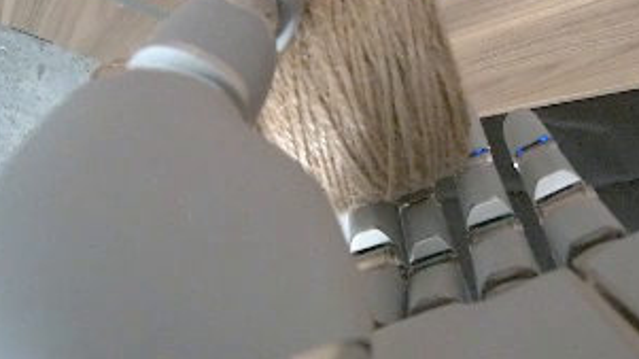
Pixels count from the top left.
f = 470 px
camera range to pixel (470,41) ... 45 cm.
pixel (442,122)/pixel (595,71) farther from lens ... Pixel (595,71).
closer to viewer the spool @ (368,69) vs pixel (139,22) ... The spool @ (368,69).
